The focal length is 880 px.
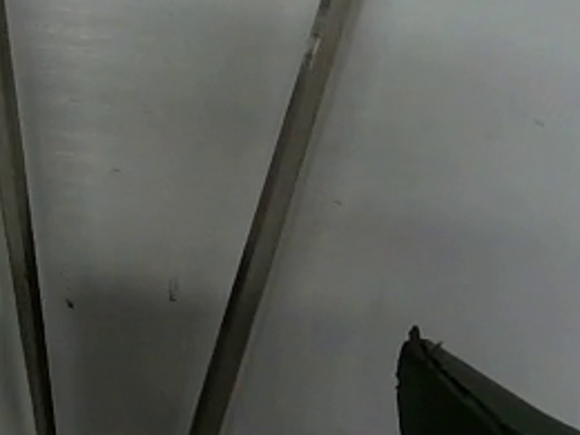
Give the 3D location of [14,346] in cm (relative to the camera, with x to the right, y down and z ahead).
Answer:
(-5.4, 2.6, 16.7)

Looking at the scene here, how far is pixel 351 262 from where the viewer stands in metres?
0.17

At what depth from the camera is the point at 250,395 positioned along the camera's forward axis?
17.7cm

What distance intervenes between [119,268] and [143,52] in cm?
4.1

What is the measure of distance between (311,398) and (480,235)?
0.154 ft

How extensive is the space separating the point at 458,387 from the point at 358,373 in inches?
2.31

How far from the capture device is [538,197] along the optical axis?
0.567 feet

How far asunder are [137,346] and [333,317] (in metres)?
0.04

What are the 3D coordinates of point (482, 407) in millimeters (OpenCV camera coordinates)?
(24, 24, 112)

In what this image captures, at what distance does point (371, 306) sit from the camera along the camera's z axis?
0.573 ft

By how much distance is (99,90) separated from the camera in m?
0.16

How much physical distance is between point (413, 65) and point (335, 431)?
0.08 m

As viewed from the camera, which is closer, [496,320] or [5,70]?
[5,70]

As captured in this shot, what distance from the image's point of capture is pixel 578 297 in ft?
0.59

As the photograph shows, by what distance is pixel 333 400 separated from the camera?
0.18 metres

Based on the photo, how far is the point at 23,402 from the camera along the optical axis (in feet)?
0.56

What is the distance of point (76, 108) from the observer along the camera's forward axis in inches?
6.14

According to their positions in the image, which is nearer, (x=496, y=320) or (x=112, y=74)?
(x=112, y=74)

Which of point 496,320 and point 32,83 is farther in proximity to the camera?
point 496,320

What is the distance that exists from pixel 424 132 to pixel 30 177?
74 millimetres

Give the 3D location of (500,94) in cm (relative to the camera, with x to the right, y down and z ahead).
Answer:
(3.8, -2.2, 16.6)
